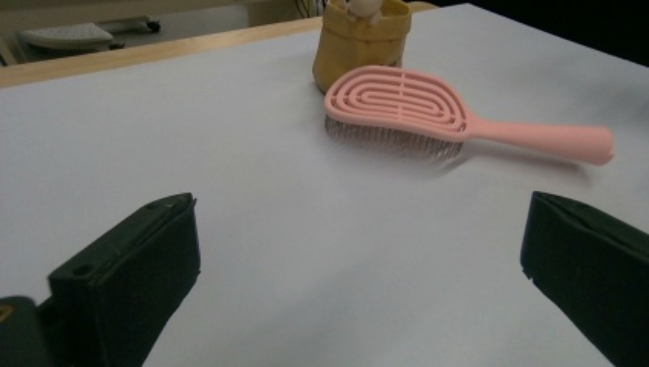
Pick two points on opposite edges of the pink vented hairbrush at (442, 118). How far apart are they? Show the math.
Physical size ~ 22.0 cm
Endpoints: (327, 94), (613, 155)
Size in pixels = sqrt((613 - 327)**2 + (155 - 94)**2) = 292 px
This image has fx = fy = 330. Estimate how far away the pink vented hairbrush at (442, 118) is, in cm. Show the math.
Distance from the camera = focal length * physical size / size in pixels = 330 * 22.0 / 292 = 24.9 cm
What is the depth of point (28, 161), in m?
0.219
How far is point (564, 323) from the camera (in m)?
0.170
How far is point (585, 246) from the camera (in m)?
0.069
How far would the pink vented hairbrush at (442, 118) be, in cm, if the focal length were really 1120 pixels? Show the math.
Distance from the camera = focal length * physical size / size in pixels = 1120 * 22.0 / 292 = 84.4 cm
